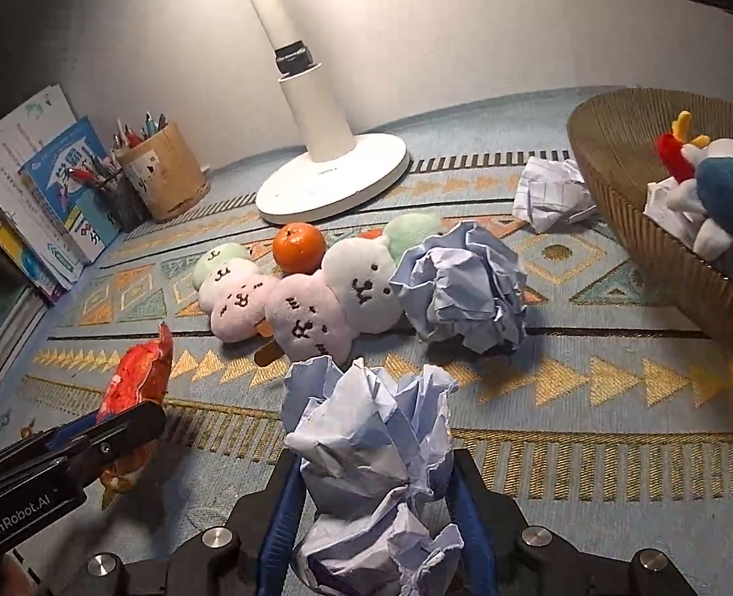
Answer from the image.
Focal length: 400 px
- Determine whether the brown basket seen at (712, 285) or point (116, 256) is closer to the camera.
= brown basket seen at (712, 285)
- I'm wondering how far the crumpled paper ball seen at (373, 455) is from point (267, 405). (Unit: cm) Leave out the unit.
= 13.2
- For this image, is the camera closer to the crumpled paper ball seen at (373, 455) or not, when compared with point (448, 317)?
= yes
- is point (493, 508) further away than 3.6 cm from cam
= yes
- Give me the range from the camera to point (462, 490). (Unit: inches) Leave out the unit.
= 3.7
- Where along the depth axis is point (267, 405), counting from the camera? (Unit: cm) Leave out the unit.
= 21.7
